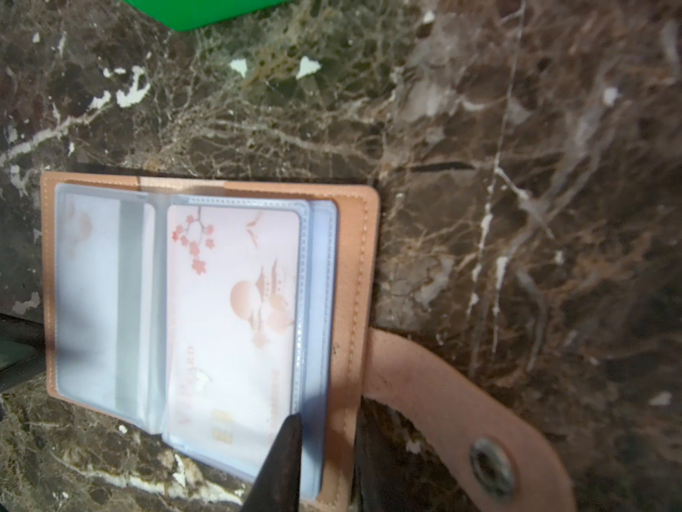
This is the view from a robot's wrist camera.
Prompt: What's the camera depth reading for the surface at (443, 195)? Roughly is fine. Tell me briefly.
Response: The surface at (443, 195) sits 3 inches from the camera.

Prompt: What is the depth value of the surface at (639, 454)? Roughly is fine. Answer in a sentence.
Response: The distance from the camera to the surface at (639, 454) is 3 inches.

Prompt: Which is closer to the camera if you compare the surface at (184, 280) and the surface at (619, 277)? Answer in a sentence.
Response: The surface at (184, 280) and the surface at (619, 277) differ in depth, and the closer of them is the surface at (619, 277).

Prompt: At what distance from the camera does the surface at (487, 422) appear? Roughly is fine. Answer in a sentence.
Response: The estimated depth of the surface at (487, 422) from the camera is 3 inches.

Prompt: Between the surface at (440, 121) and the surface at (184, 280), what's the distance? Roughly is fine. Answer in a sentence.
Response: distance from the surface at (440, 121) to the surface at (184, 280) is roughly 4 inches

